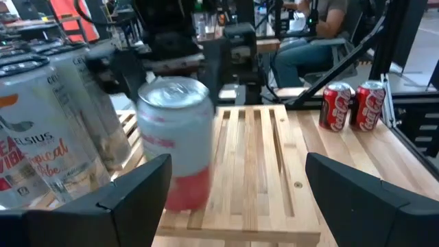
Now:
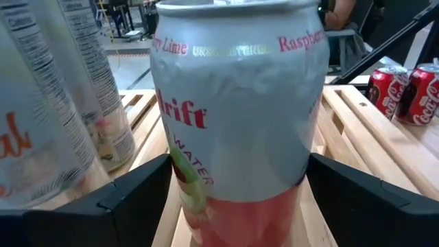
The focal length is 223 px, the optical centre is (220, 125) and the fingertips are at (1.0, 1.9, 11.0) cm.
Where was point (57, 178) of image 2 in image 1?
[78, 166]
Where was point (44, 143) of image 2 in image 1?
[73, 150]
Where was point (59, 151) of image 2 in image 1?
[80, 154]
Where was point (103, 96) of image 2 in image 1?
[108, 124]
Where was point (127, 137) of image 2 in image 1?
[123, 146]
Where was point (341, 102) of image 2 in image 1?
[268, 119]
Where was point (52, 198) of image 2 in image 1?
[76, 175]
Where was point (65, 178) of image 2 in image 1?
[81, 166]
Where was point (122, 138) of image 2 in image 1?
[120, 148]
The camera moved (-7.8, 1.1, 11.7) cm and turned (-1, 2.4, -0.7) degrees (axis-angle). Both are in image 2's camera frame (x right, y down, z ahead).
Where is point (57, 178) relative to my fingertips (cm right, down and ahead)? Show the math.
In image 1: (78, 166)
Lens distortion: small
Without the rotation = (78, 166) rotated by (1, -2.4, 0.7) degrees = (64, 161)
Disparity in y = 161 - 178 = -17 px
Pixels from centre = 161 - 125 = 36 px
Depth = (focal length * move down - pixels from centre * move ahead) / disparity = (223 * 1.1 - 36 * 11.7) / (-17) = (245.3 - 421.2) / (-17) = -175.9 / (-17) = 10.3 cm
Right of the camera = (x - centre x) * depth / focal length = (57 - 220) * 10.3 / 223 = -7.5 cm
Down from the camera = (y - centre y) * depth / focal length = (178 - 125) * 10.3 / 223 = 2.4 cm
Offset = (right, down, depth) - fingertips = (-7.5, 2.4, 10.3) - (1.0, 1.9, 11.0) = (-8.5, 0.5, -0.7) cm
Would closing now pinch that exact spot? no
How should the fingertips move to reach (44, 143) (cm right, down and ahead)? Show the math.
In image 1: (73, 150)
Lens distortion: small, but there's too little parallax to triangulate reliably
Estimated depth: about 9.2 cm
Right of the camera: about -7.4 cm
Down from the camera: about 0.8 cm
Offset = (right, down, depth) - fingertips = (-7.4, 0.8, 9.2) - (1.0, 1.9, 11.0) = (-8.4, -1.1, -1.8) cm
Would closing now pinch that exact spot? no
